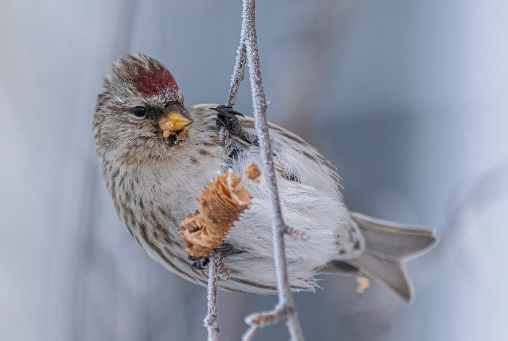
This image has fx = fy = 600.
Q: The dried seed pod near (217, 212) — real length? A rough figure will do.
A: 3 centimetres.
Q: width check, the bird near (199, 155) vs 10 centimetres: is it wider
Write 1 for yes and 0 for no.
A: 0
Q: Measure the width of the dried seed pod near (217, 212) from the image. A rough figure will do.
A: 1 centimetre.
Q: How much is the distance from the dried seed pod near (217, 212) to the bird near (199, 155)? A rough figure will do.
A: 4 centimetres.
